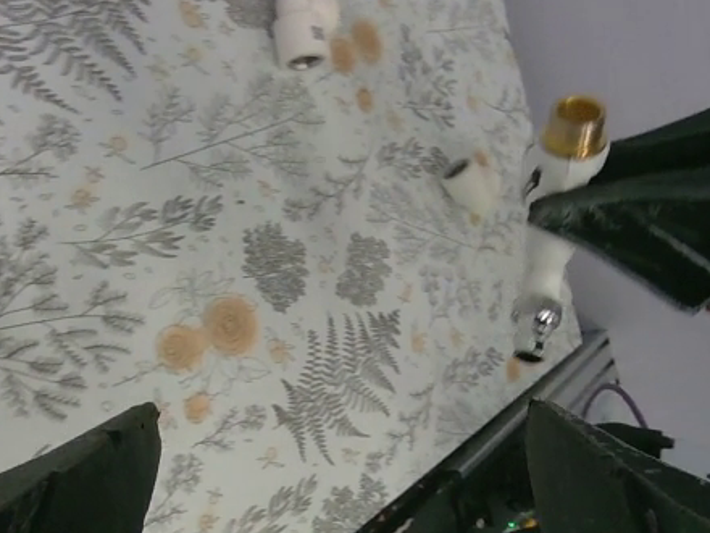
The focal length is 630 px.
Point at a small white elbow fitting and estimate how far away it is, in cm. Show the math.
Position in the image: (309, 8)
Edge pixels: (275, 24), (332, 31)
Size in the image = √((332 − 275)² + (31 − 24)²) = 57 px
True size ≈ 4.1 cm
Depth = focal length × true size / size in the image = 630 × 4.1 / 57 = 45.3 cm
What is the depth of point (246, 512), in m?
0.406
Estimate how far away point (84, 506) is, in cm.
11.1
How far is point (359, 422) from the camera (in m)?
0.488
